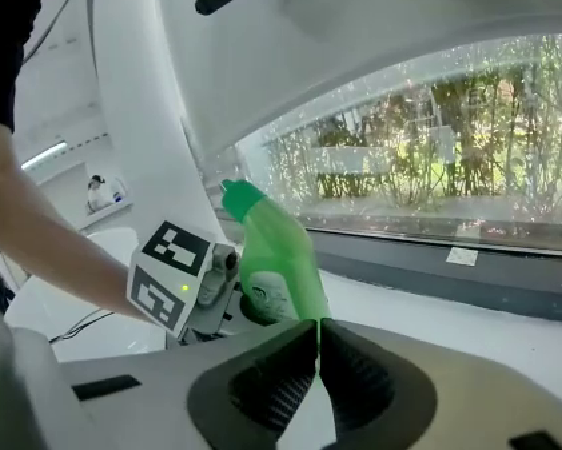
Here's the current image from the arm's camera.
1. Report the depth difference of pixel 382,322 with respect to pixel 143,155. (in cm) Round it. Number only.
-34
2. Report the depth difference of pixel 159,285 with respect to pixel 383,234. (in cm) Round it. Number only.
-16
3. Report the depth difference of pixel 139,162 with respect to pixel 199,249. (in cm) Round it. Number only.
37
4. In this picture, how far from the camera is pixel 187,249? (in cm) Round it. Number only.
19
